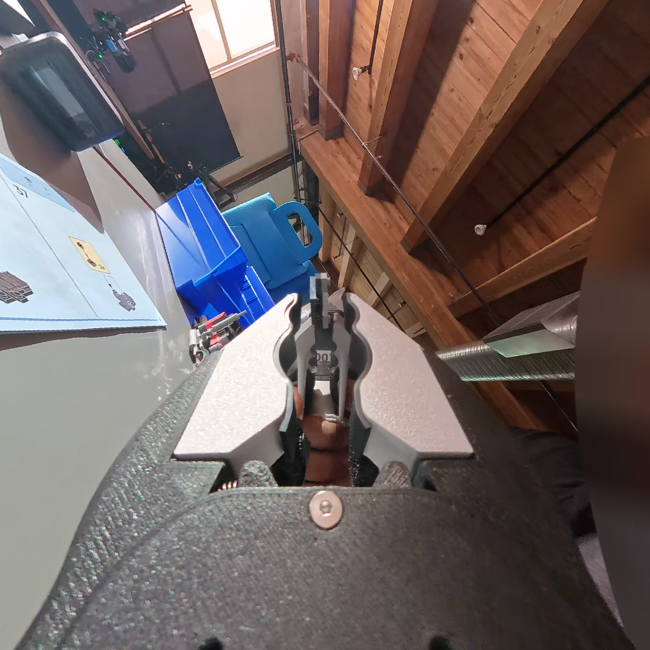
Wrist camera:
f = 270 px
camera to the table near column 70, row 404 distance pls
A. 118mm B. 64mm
A. 118mm

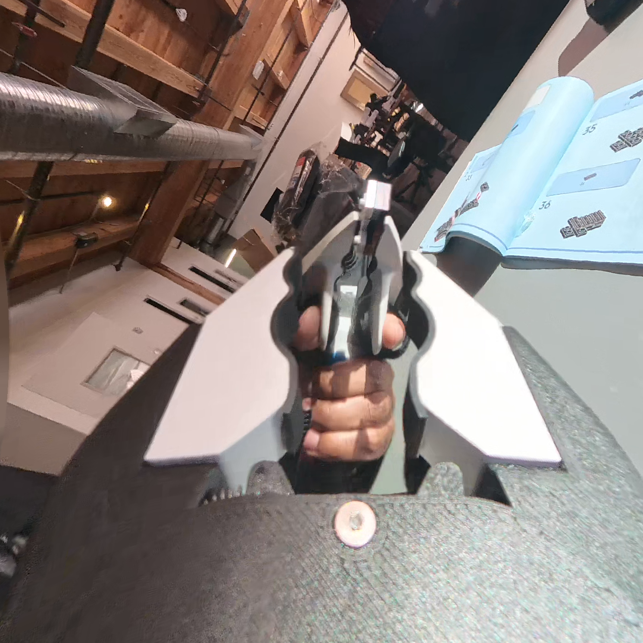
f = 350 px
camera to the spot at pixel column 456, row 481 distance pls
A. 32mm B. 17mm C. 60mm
C. 60mm

